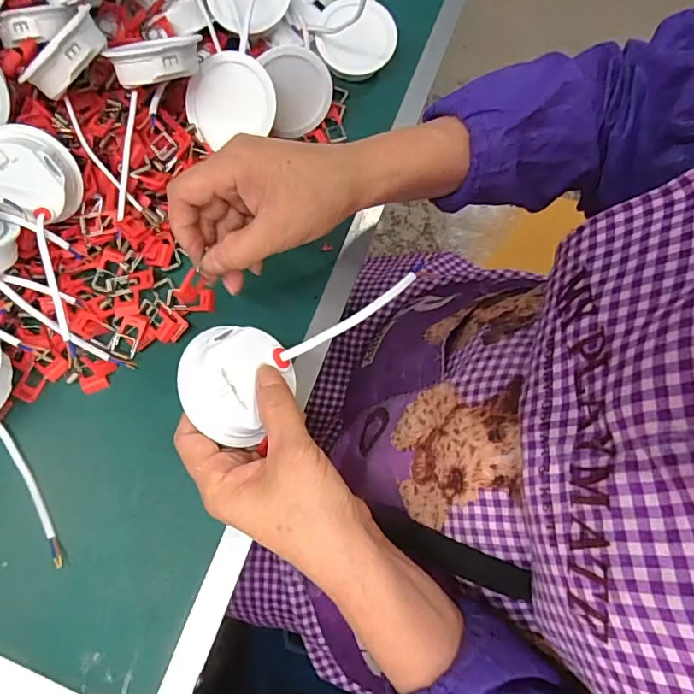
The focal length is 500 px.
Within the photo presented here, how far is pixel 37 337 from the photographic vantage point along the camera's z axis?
34.3 centimetres

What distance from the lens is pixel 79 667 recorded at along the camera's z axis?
0.291m

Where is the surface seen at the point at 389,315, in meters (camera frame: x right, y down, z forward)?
(0.040, -0.031, 0.526)

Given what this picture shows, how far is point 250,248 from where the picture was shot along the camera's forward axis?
29.1cm

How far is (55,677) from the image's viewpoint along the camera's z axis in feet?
0.941

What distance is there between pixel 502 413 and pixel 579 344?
7.8 centimetres

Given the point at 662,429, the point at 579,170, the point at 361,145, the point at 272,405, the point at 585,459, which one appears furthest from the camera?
the point at 579,170

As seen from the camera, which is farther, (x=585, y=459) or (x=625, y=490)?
(x=585, y=459)

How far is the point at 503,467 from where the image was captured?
31.5 centimetres

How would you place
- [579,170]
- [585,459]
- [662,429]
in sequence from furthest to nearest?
[579,170] > [585,459] > [662,429]

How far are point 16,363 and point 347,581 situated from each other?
28.1 cm

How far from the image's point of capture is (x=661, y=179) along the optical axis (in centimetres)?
33.0

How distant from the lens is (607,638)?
0.214 meters

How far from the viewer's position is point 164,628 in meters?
0.301

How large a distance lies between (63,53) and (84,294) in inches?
6.49

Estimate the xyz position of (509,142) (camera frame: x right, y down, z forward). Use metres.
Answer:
(0.096, -0.123, 0.319)

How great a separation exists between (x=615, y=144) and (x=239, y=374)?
0.922ft

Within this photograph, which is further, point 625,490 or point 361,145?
point 361,145

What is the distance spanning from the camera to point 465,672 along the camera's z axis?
0.797ft

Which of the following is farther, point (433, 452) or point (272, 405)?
point (433, 452)

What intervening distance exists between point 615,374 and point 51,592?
348 millimetres

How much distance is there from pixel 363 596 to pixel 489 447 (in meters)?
0.130

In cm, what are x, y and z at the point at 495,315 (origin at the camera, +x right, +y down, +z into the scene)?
(11.0, -2.3, 40.0)
